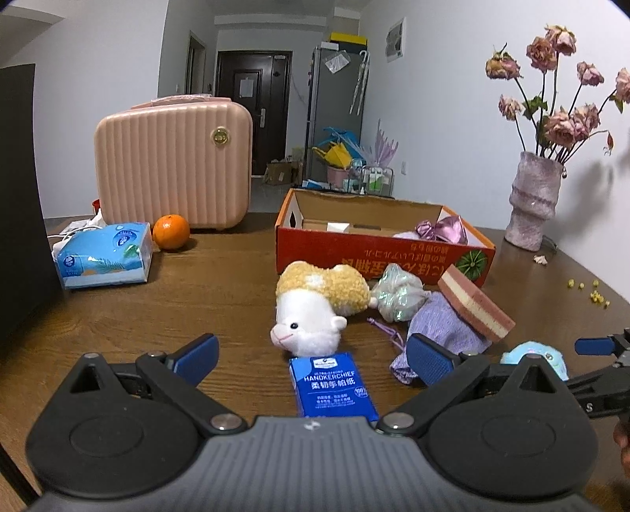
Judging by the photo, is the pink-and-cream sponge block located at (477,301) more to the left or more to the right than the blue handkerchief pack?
Right.
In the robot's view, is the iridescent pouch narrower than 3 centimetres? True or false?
False.
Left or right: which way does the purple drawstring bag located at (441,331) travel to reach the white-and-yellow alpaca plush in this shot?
Left.
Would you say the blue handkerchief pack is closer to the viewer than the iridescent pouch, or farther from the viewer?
Closer.
